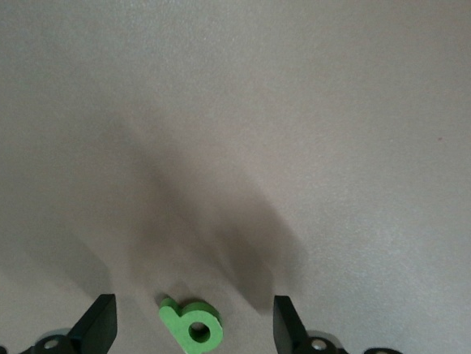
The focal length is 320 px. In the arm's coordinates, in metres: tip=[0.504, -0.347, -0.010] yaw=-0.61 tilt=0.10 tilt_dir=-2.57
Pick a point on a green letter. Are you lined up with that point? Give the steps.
Green letter: pixel (192, 326)
Spot straight below the gripper: (194, 317)
Offset right in the image ~ -0.001 m
Offset up in the image ~ -0.004 m
Image right, in the arm's axes = (cos(yaw), sin(yaw)) = (cos(-0.61), sin(-0.61)) = (0.820, -0.573)
Image up, in the arm's axes = (-sin(yaw), cos(yaw)) = (0.573, 0.820)
Move = offset right * image right + offset up * image up = -0.001 * (0.820, -0.573) + (-0.004) * (0.573, 0.820) = (-0.003, -0.003) m
New position = tip + move = (0.504, -0.347) + (-0.003, -0.003) = (0.501, -0.350) m
Distance to move = sqrt((-0.003)**2 + (-0.003)**2) = 0.004 m
Lined up (within 0.02 m)? 0.004 < 0.02, so yes
